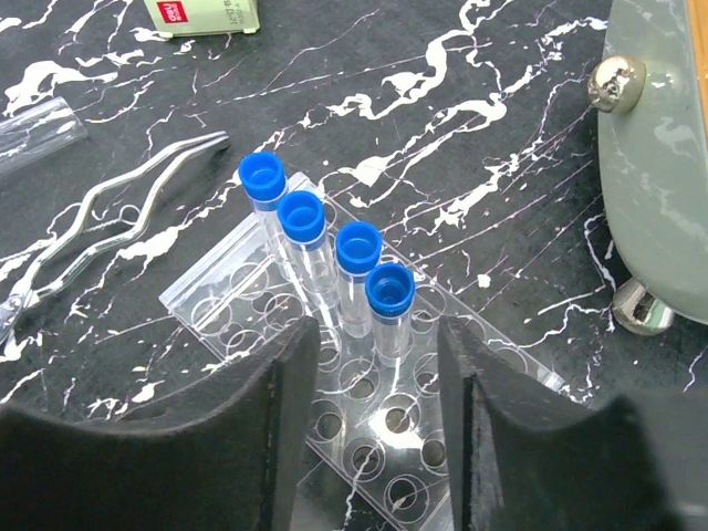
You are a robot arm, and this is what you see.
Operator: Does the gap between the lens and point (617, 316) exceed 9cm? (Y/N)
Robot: Y
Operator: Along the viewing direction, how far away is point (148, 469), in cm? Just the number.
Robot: 6.3
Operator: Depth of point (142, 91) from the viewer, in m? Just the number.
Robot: 0.270
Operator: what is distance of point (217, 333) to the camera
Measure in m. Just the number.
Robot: 0.210
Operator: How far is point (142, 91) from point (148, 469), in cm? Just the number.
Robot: 25.5
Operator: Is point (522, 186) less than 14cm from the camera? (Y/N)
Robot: N
